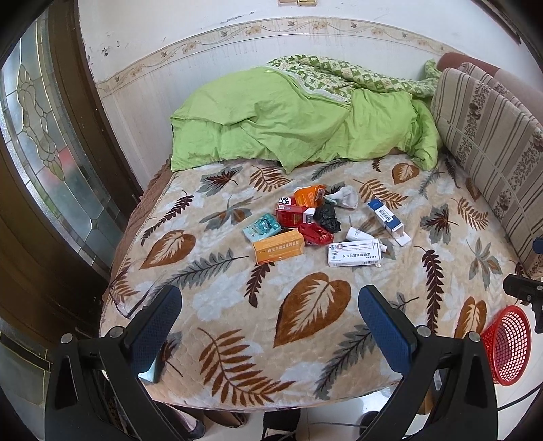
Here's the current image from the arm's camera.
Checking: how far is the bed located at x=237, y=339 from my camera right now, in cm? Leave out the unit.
32.7
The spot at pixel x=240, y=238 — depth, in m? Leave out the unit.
0.491
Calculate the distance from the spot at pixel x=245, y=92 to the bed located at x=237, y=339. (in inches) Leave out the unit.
28.3
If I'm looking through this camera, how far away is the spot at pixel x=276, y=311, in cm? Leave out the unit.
35.9
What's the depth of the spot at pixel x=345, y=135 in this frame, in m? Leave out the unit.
0.669
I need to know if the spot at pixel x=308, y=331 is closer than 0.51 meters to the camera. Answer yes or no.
yes
